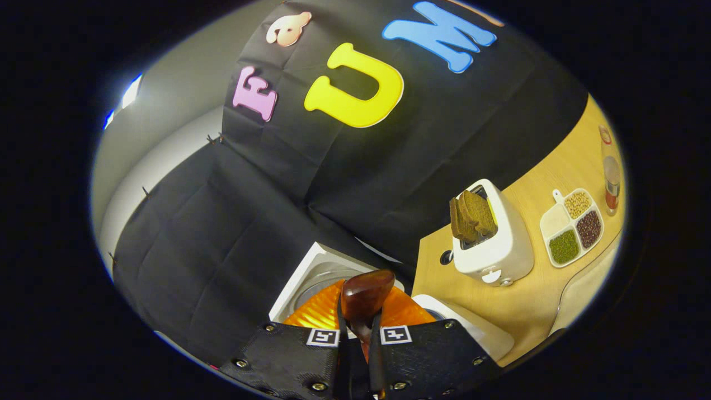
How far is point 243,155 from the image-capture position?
31.87 inches

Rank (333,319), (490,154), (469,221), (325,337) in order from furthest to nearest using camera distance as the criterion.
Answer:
(490,154)
(469,221)
(333,319)
(325,337)

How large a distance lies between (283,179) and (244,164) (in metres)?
0.259

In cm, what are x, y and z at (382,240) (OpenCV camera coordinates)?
(12.8, 21.2, 81.3)

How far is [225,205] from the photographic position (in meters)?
0.774

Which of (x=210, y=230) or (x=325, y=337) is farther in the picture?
(x=210, y=230)

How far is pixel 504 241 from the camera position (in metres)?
0.224

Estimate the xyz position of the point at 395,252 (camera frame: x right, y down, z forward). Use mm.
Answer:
(196, 286, 828)

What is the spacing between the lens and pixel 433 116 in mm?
479

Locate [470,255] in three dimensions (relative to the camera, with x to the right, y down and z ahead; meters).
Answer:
(0.223, 0.122, 0.284)

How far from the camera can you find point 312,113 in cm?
61.0

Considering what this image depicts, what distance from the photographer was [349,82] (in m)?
0.509

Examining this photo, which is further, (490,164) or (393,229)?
(393,229)

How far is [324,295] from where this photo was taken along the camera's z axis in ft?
0.378

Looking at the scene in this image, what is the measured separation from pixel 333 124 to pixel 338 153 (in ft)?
0.427

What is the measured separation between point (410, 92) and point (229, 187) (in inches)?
38.86

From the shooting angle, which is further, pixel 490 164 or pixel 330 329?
pixel 490 164

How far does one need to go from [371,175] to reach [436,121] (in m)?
0.329

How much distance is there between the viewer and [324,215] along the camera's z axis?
2.816 ft

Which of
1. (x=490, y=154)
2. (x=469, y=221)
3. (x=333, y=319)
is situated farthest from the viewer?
(x=490, y=154)

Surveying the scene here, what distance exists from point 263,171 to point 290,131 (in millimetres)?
294

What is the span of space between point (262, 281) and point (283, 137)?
75.1 cm

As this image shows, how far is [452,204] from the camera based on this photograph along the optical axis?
1.224 feet
